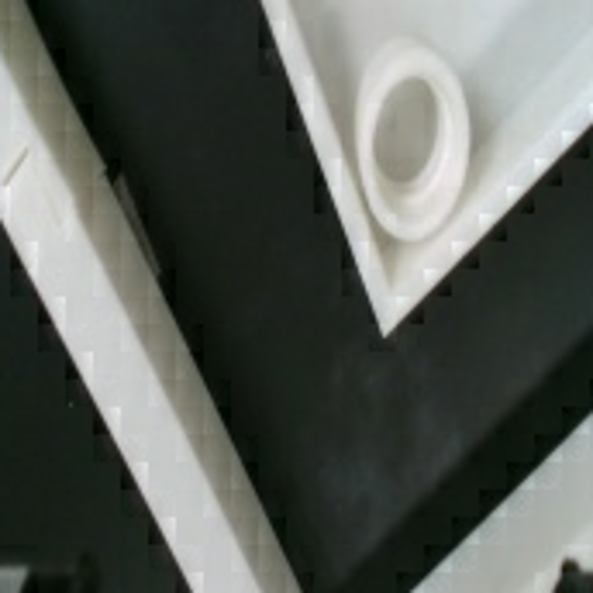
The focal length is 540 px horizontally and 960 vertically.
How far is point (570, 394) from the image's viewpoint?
8.15 inches

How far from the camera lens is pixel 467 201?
0.167 m

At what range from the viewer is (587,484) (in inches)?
7.78

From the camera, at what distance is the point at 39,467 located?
0.700 ft

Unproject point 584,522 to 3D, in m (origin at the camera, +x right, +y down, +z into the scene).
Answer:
(0.102, 0.045, 0.193)

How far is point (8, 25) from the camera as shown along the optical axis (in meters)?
0.169

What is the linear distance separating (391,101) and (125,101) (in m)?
0.090

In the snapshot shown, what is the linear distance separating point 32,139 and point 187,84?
0.050 meters

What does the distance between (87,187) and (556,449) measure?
0.179 m

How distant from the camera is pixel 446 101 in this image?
0.524ft

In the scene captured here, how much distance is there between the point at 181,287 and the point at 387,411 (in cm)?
8.3

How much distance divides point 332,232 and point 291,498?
0.063 meters

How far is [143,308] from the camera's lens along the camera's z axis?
18.6cm

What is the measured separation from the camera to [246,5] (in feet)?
0.598

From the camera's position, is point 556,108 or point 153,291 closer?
point 556,108

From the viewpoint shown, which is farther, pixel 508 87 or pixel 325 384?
pixel 325 384

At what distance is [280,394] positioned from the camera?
208 millimetres

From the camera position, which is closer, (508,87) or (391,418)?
(508,87)

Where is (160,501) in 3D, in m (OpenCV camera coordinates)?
(-0.048, 0.040, 0.189)

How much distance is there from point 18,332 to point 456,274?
0.162 m

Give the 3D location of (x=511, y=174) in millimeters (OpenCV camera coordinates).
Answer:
(63, -20, 161)
